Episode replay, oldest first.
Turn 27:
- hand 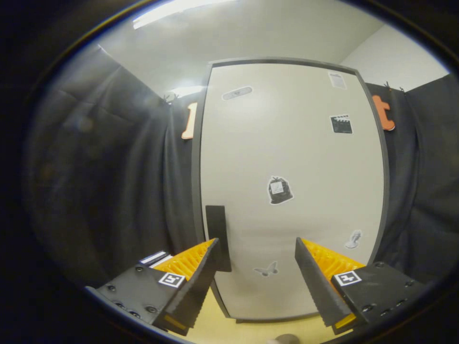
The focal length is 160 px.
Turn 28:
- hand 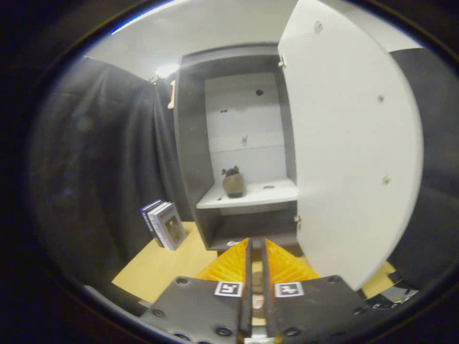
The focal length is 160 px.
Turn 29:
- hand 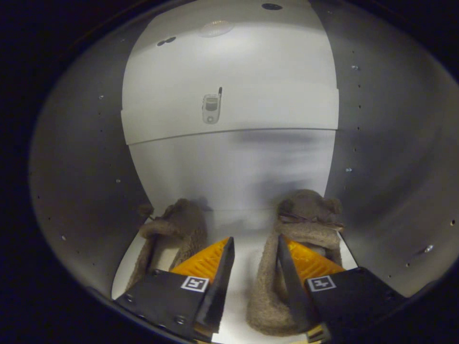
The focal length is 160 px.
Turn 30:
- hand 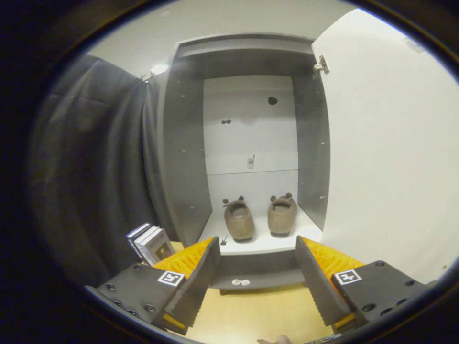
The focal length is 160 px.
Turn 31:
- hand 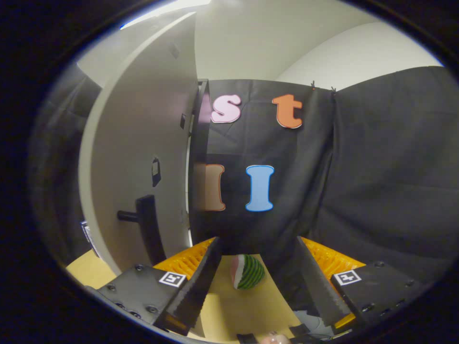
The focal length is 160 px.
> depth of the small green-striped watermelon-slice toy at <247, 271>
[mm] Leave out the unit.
595
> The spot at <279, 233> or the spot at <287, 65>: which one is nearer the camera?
spot at <279, 233>
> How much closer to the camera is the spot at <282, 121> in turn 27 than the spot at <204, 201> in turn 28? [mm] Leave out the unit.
262
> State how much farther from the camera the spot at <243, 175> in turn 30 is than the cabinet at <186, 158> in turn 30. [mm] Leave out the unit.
196
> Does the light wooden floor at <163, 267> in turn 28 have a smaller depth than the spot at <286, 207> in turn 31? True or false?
true
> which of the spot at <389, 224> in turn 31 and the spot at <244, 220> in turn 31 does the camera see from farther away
spot at <244, 220> in turn 31
